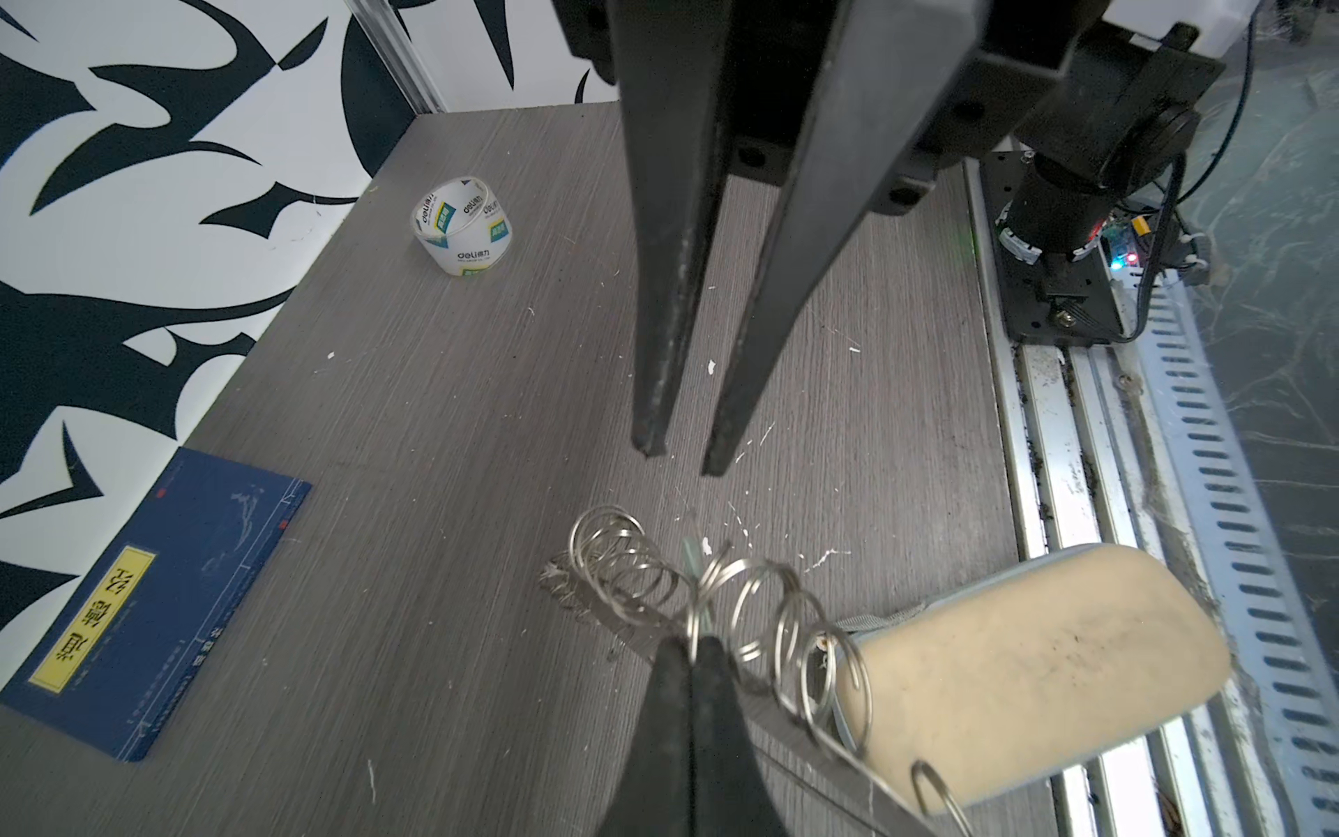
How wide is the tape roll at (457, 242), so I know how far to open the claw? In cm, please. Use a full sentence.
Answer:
The estimated width of the tape roll at (457, 242) is 8.4 cm.
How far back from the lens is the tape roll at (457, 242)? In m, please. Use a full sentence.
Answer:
In camera coordinates, the tape roll at (457, 242) has a depth of 0.458 m.
